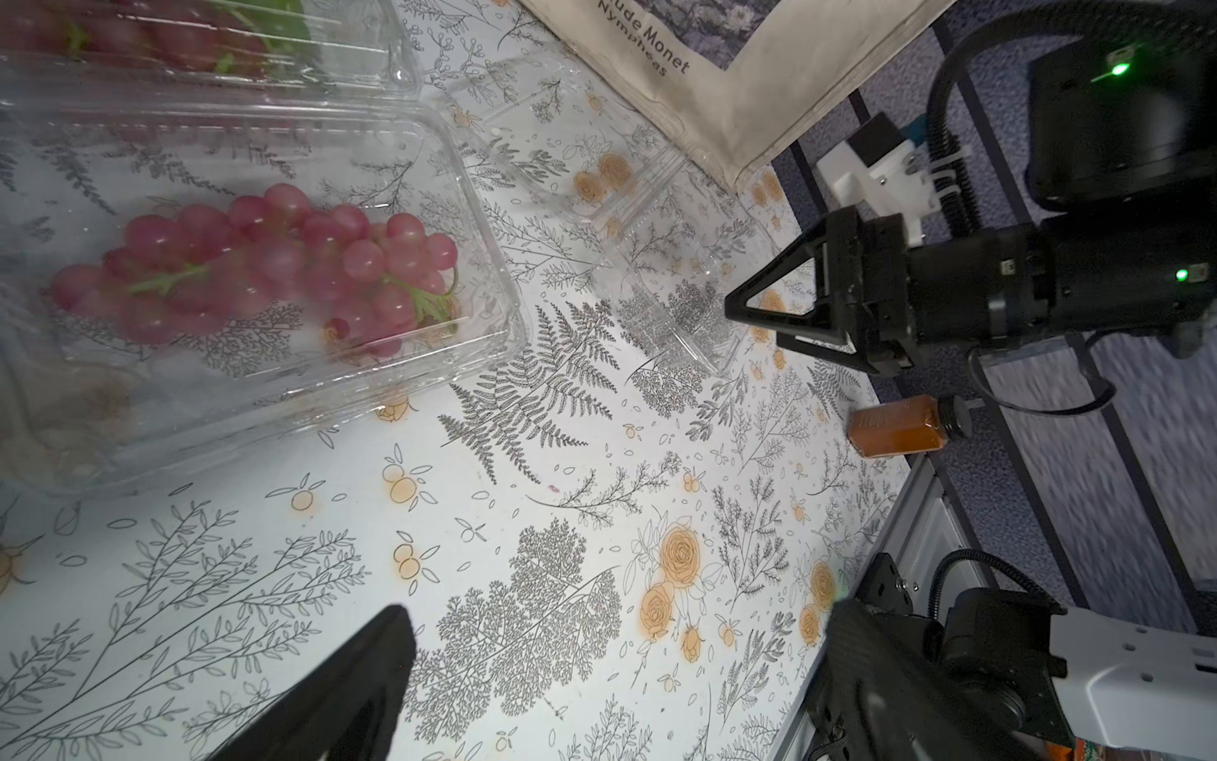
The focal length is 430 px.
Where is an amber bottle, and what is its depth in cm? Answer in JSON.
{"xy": [899, 432], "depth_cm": 45.3}
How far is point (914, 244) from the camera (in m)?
0.25
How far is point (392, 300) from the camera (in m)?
0.21
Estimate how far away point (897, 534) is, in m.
0.51
